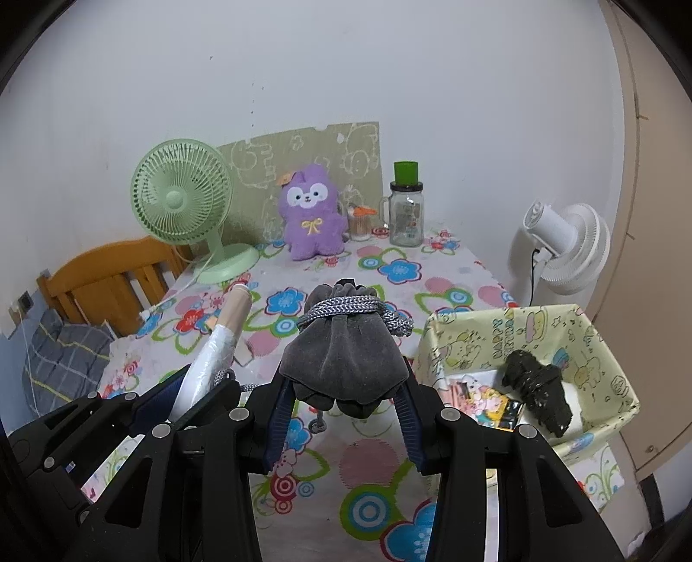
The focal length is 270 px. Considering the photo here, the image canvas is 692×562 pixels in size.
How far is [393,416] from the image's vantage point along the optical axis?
0.863 feet

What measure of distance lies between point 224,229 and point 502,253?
2.829ft

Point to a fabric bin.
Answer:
(602, 348)

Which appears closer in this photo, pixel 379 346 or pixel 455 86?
pixel 379 346

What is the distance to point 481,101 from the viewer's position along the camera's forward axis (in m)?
0.496

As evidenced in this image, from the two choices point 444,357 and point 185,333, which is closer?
point 444,357

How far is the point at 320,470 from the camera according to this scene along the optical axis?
219 millimetres

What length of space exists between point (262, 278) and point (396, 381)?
1.591 ft

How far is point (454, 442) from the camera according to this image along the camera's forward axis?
0.064 meters

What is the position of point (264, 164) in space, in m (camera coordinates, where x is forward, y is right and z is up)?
(0.584, -0.197, 0.326)

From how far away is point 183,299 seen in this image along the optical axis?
0.501 m

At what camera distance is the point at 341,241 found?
578 millimetres

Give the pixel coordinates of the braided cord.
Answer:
(346,309)

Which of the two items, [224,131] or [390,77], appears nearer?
[390,77]

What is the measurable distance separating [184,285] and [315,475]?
52.7cm

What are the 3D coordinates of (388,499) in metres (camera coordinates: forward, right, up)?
(0.188, 0.040, -0.184)

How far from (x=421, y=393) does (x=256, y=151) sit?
660mm

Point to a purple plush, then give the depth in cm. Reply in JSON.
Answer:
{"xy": [312, 216], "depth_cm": 54.7}

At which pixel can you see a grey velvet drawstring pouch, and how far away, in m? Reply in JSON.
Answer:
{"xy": [344, 359], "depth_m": 0.097}

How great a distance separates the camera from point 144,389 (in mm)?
307

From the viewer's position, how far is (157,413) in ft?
0.327
